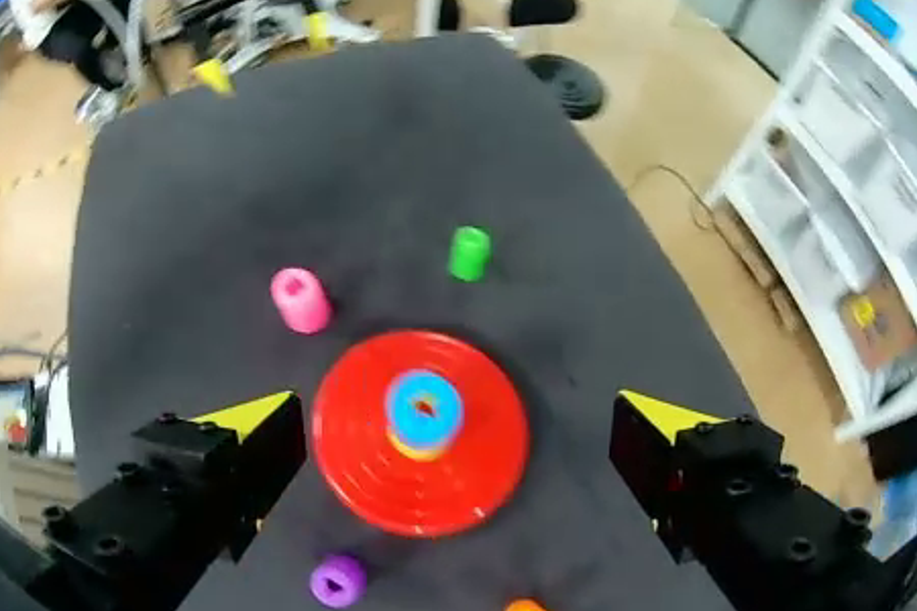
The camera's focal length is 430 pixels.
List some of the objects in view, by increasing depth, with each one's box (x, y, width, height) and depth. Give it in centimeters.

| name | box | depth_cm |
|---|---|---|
| purple cylinder | [310, 554, 57, 55] | 21.6 |
| red plate | [312, 330, 216, 208] | 28.7 |
| pink cylinder | [271, 269, 61, 65] | 32.4 |
| green cylinder | [448, 226, 43, 55] | 37.7 |

